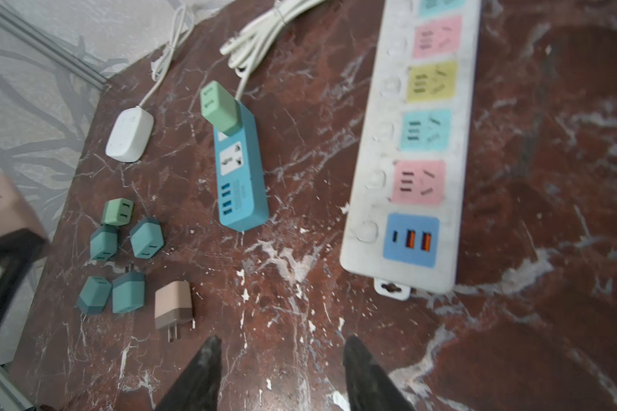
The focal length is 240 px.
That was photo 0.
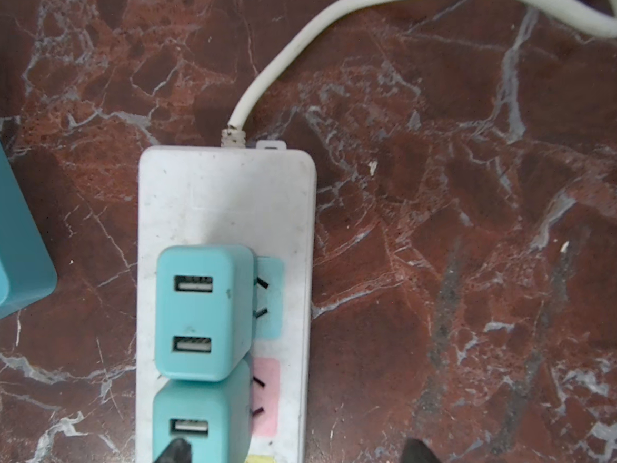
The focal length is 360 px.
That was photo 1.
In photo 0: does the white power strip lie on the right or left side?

right

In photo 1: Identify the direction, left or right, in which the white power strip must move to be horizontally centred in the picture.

right

